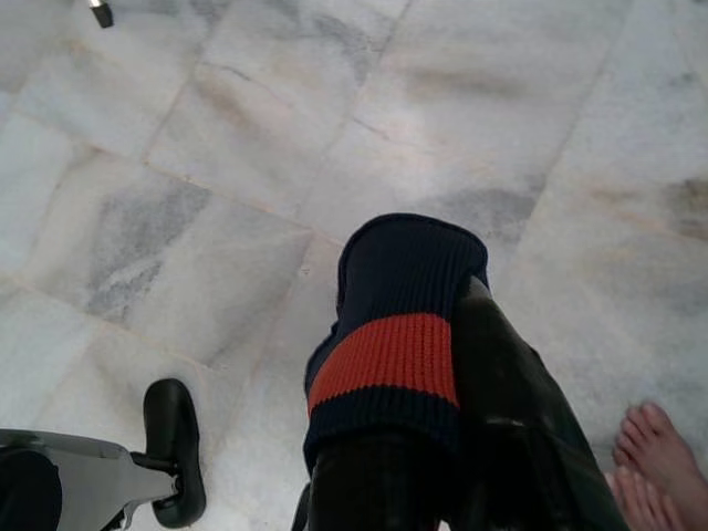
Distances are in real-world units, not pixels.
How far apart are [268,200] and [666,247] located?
1.972ft

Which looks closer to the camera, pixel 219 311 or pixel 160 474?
pixel 160 474

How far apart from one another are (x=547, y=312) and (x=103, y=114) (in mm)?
778

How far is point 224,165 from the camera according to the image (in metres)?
0.71

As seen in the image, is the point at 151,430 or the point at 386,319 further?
the point at 151,430

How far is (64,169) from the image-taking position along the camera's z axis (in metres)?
0.73

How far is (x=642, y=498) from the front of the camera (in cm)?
53.6

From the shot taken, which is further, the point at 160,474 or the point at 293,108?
the point at 293,108

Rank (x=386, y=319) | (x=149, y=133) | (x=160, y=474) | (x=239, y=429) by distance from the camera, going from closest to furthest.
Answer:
1. (x=386, y=319)
2. (x=160, y=474)
3. (x=239, y=429)
4. (x=149, y=133)

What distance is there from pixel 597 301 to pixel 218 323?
0.56 meters

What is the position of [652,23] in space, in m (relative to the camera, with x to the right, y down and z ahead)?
(0.475, -0.377, 0.713)

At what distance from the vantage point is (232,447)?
626 mm

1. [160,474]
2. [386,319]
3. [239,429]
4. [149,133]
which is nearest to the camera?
[386,319]

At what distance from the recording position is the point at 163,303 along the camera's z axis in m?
0.68

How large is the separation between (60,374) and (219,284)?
271 millimetres

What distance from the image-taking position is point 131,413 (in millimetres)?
644

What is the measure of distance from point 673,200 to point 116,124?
890 millimetres

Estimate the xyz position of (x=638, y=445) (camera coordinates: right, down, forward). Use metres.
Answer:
(0.384, 0.252, 0.600)

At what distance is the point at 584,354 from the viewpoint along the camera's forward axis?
2.083 ft

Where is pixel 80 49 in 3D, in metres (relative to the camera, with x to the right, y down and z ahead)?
(-0.479, -0.365, 0.773)

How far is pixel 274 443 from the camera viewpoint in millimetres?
623

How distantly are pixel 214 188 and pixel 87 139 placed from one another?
0.789ft

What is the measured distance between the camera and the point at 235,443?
2.057 ft
